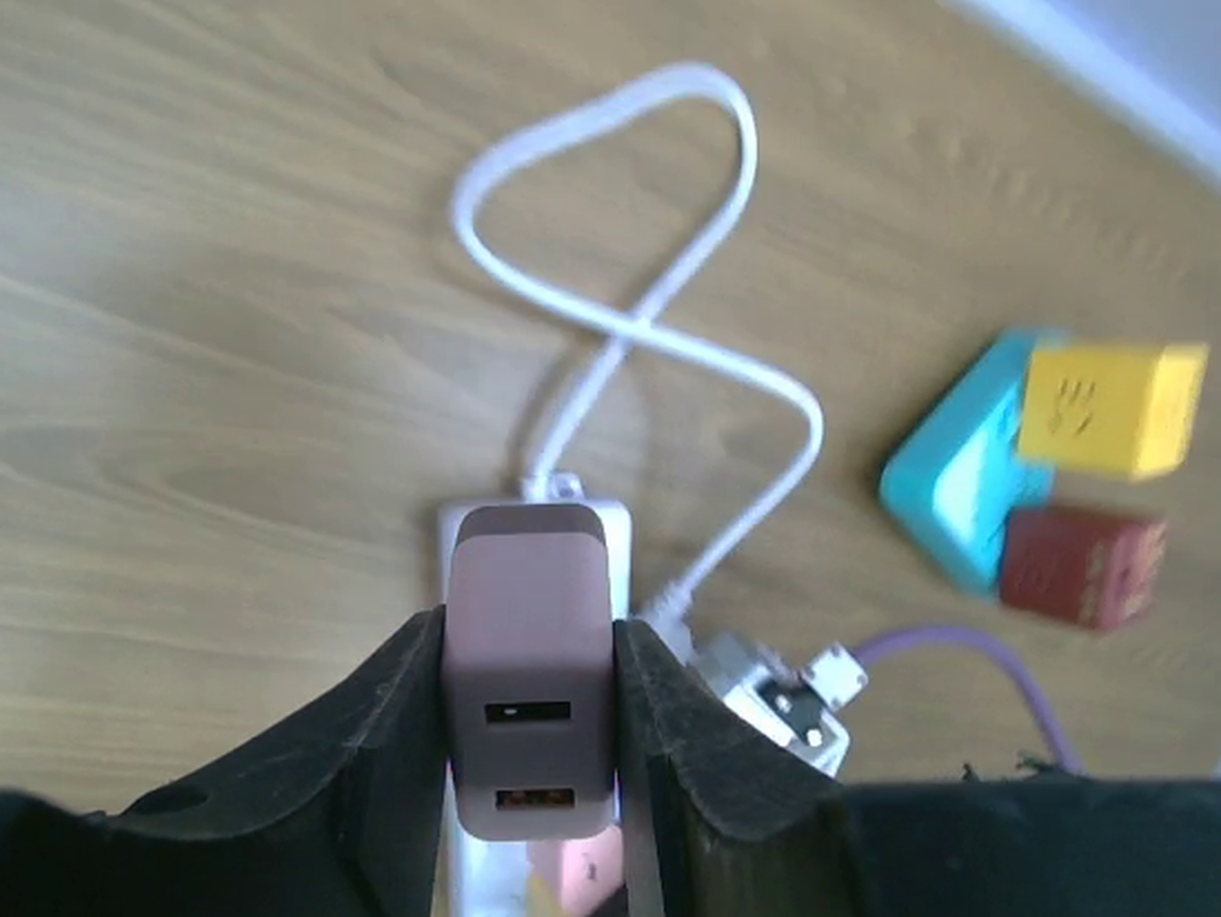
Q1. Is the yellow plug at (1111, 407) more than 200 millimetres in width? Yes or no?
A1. no

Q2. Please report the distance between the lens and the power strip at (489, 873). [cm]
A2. 39.0 centimetres

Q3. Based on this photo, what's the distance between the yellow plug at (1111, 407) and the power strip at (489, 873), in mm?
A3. 369 millimetres

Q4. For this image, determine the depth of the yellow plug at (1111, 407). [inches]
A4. 16.5 inches

